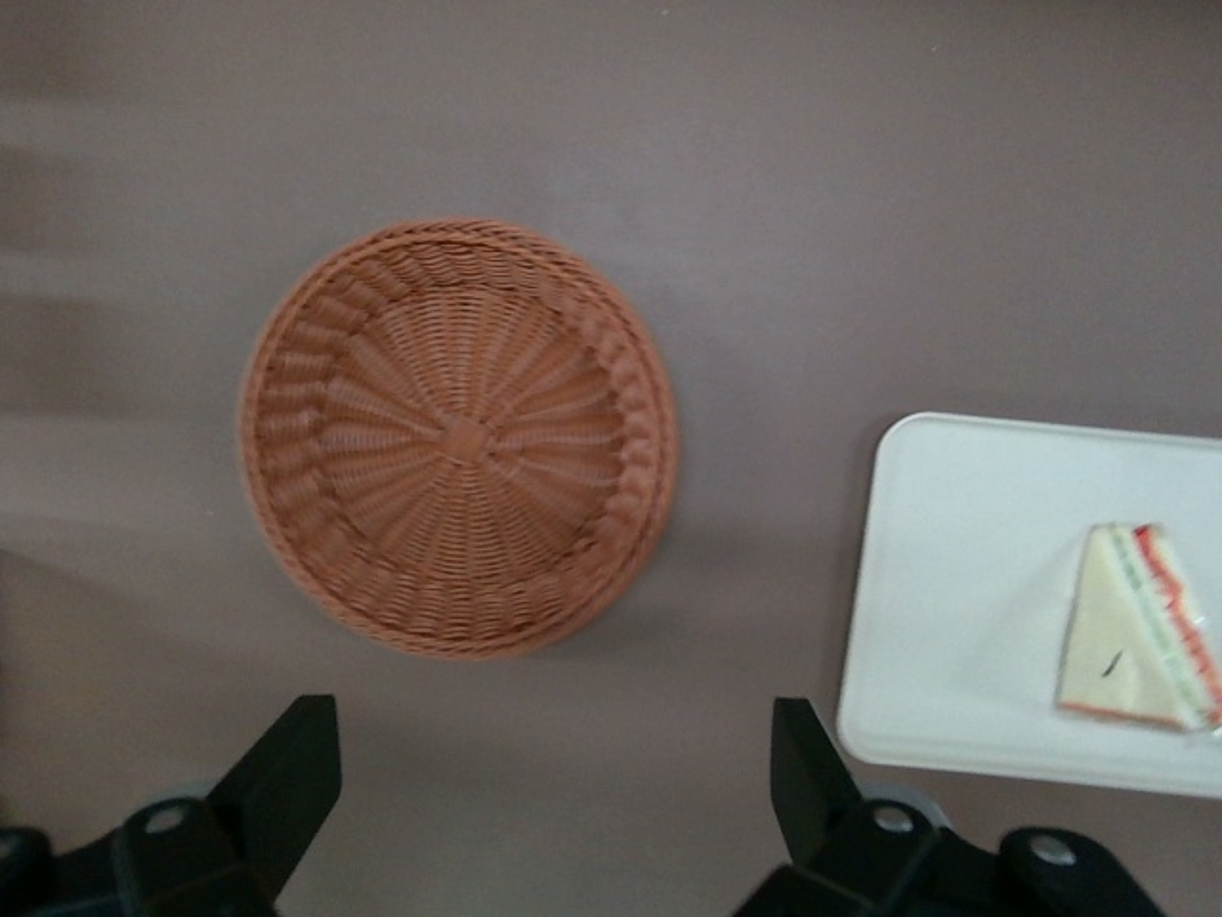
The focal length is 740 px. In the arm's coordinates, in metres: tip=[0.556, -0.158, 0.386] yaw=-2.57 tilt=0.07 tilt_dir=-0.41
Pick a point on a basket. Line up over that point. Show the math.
Basket: at (461, 434)
Spot straight below the gripper: (616, 487)
Offset right in the image ≈ -0.112 m
Offset up in the image ≈ 0.037 m
Image right, in the arm's axes = (cos(yaw), sin(yaw)) = (cos(-2.57), sin(-2.57)) = (-0.841, -0.541)
Image up, in the arm's axes = (-sin(yaw), cos(yaw)) = (0.541, -0.841)
Move = offset right × image right + offset up × image up = -0.112 × (-0.841, -0.541) + 0.037 × (0.541, -0.841) = (0.114, 0.029) m
New position = tip + move = (0.556, -0.158) + (0.114, 0.029) = (0.670, -0.129) m
Distance to move = √(0.114² + 0.029²) = 0.118 m
Already lined up (within 0.02 m)? 0.118 ≥ 0.02, so no
